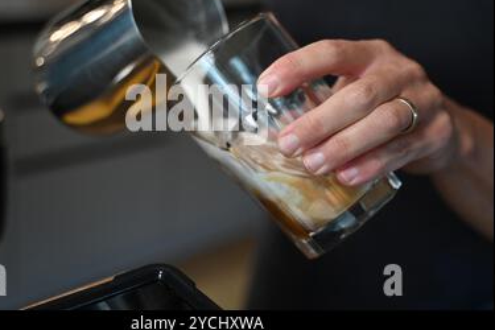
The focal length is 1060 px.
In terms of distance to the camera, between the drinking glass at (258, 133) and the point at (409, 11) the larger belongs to the point at (409, 11).
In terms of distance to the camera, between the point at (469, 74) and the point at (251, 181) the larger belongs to the point at (469, 74).
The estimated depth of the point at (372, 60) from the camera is 52.4 cm.
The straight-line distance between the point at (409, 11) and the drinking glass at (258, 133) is 22.4 cm.
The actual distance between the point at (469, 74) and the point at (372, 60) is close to 19.9 cm.
